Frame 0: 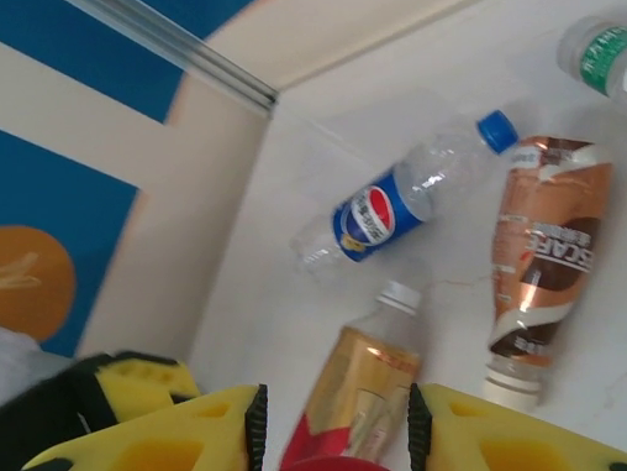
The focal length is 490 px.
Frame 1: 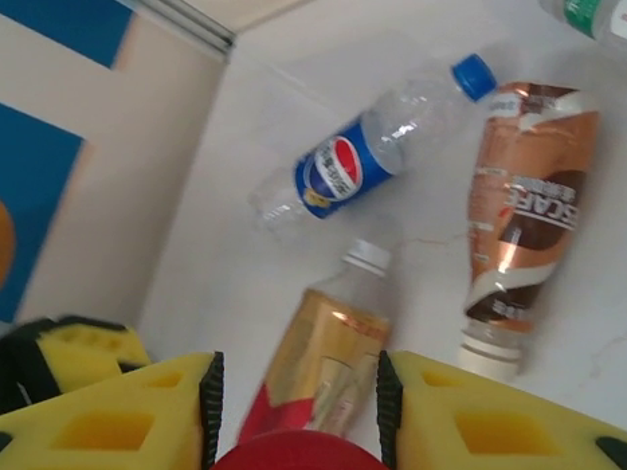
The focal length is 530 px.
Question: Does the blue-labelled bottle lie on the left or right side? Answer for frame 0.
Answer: right

